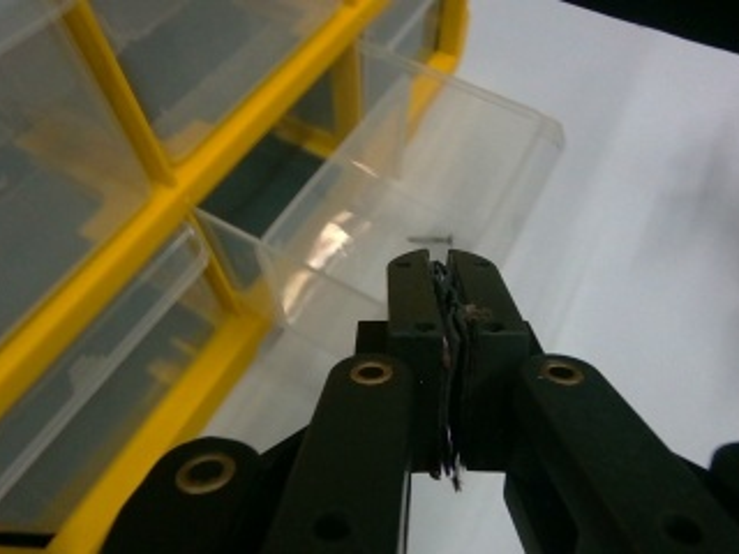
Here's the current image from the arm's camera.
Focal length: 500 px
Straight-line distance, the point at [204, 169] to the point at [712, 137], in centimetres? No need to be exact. 35 centimetres
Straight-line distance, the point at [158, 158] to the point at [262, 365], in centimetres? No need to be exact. 14 centimetres
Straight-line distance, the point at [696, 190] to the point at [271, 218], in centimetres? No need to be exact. 28 centimetres
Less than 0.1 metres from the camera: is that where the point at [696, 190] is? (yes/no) no
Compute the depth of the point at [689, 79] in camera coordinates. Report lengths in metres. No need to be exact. 0.38 metres
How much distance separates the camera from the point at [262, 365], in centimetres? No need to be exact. 26 centimetres
